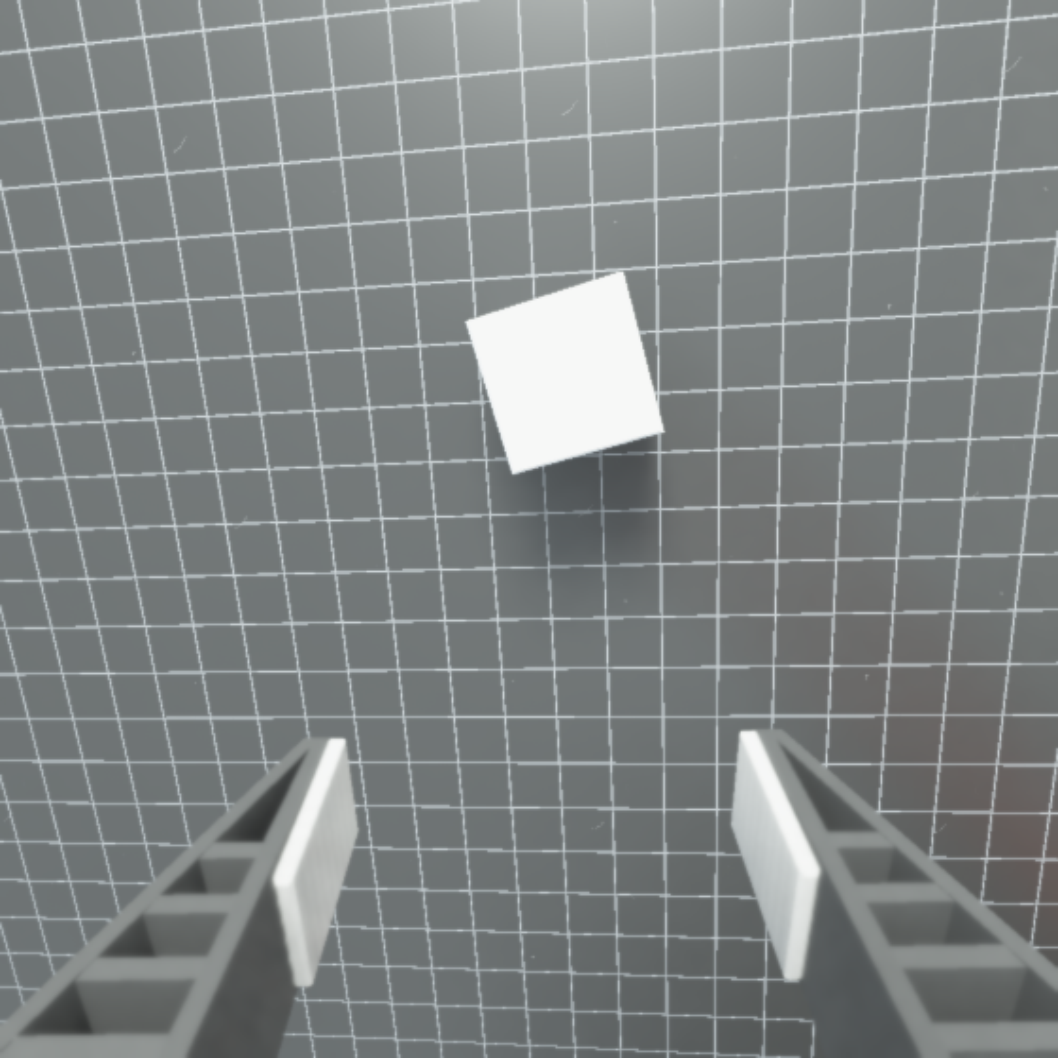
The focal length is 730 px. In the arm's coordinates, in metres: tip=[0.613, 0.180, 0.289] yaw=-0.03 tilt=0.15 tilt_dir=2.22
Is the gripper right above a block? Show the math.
Block: at (565, 373)
Going straight down, the gripper lands at: (583, 481)
Offset right in the image ≈ -0.004 m
Offset up in the image ≈ 0.047 m
Image right, in the arm's axes = (cos(yaw), sin(yaw)) = (cos(-0.03), sin(-0.03)) = (1.000, -0.030)
Image up, in the arm's axes = (-sin(yaw), cos(yaw)) = (0.030, 1.000)
Move = offset right · image right + offset up · image up = -0.004 · (1.000, -0.030) + 0.047 · (0.030, 1.000) = (-0.003, 0.047) m
Goal = tip + move = (0.613, 0.180) + (-0.003, 0.047) = (0.610, 0.227) m
Distance to move = √((-0.003)² + 0.047²) = 0.047 m
Lined up (within 0.02 m)? 0.047 ≥ 0.02, so no
